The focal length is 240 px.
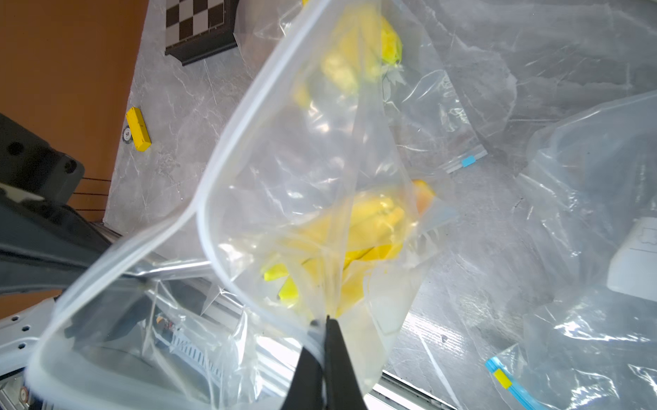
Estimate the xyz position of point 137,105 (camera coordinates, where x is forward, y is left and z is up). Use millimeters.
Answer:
(532, 442, 216)

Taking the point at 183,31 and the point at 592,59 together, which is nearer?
the point at 592,59

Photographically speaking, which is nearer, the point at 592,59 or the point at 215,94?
the point at 592,59

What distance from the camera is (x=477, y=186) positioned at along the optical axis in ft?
0.962

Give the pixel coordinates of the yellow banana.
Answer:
(367, 227)

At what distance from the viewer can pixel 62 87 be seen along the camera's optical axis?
0.477m

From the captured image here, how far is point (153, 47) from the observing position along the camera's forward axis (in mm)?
520

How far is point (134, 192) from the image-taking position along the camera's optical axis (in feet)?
1.716

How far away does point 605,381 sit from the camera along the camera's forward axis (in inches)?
7.98

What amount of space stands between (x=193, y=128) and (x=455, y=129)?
466 millimetres

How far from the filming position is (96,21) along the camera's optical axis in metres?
0.496

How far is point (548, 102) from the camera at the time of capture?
0.272 meters

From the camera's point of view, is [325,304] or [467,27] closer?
[325,304]

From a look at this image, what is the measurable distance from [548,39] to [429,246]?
263mm

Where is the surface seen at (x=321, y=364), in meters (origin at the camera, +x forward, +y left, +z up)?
(0.073, 0.002, -0.045)

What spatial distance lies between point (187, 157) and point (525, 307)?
57.7 centimetres

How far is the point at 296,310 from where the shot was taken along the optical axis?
101mm
